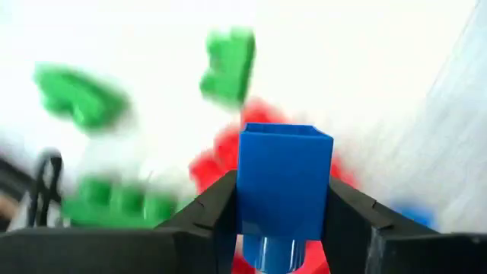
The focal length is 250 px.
> Can you tell whether the blue block at pixel (284, 183) is broader than 0.02 m?
yes
> Need the blue block at pixel (284, 183)'s length. (in metres) A rough figure will do.
0.05
> If I'm looking through this camera, how far away is the blue block at pixel (284, 183)? (in metres) A rough figure will do.
0.08
